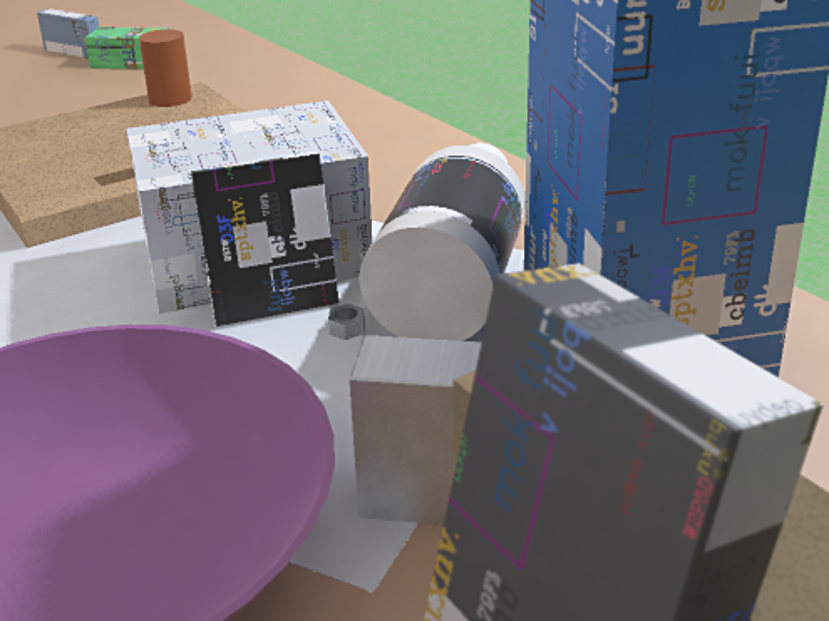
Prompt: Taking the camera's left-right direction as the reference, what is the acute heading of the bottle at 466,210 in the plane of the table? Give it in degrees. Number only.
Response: 76

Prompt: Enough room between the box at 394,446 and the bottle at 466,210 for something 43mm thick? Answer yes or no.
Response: yes

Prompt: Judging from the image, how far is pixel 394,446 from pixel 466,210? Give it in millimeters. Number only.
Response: 138

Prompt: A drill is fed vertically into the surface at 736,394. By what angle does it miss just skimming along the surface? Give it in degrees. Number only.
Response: 77

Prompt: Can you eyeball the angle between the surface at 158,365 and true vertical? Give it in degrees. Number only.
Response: 40

